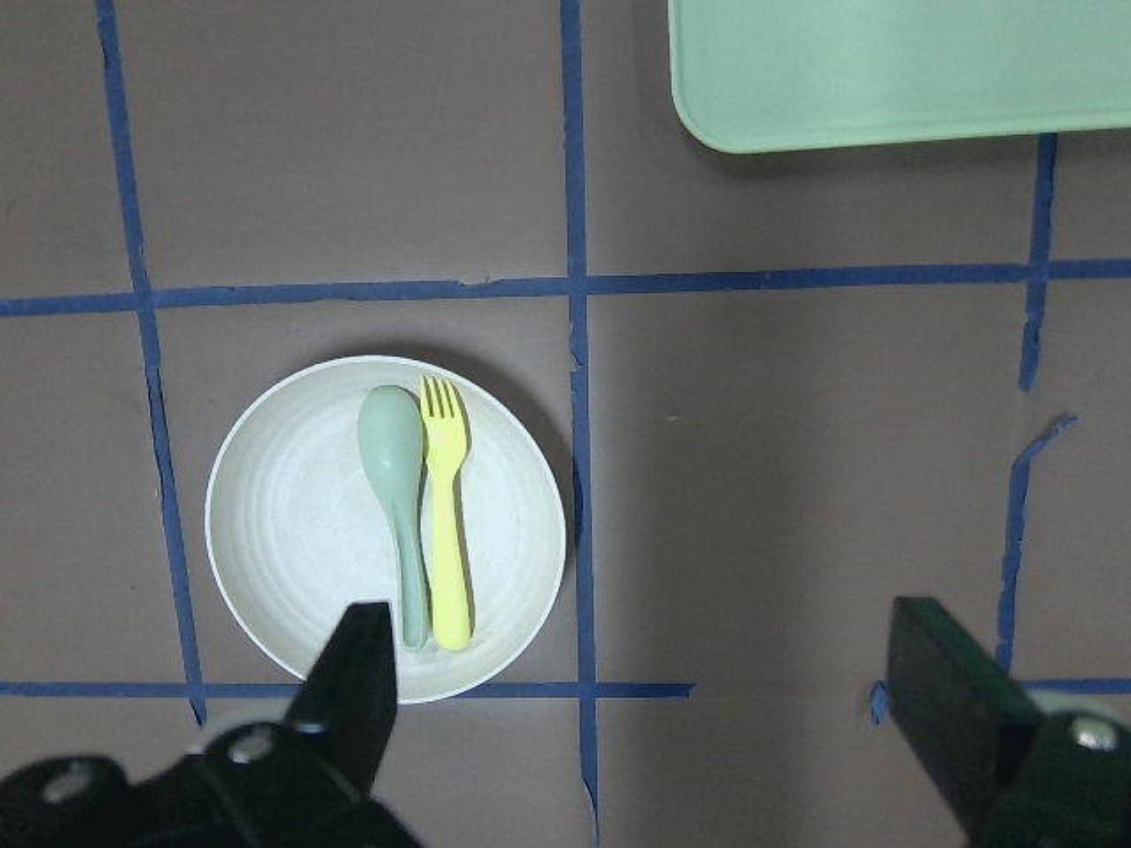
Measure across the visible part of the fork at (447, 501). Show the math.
True size ≈ 15.5 cm
Endpoints: (442, 379), (455, 649)
Size in the image = sqrt((455 - 442)^2 + (649 - 379)^2) = 270 px
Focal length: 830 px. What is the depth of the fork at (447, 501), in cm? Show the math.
Distance = focal length * true size / size in the image = 830 * 15.5 / 270 = 47.6 cm
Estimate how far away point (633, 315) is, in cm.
44.3
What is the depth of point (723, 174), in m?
0.42
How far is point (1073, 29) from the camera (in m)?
0.40
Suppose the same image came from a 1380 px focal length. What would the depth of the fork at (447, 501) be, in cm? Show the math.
Distance = focal length * true size / size in the image = 1380 * 15.5 / 270 = 79.2 cm
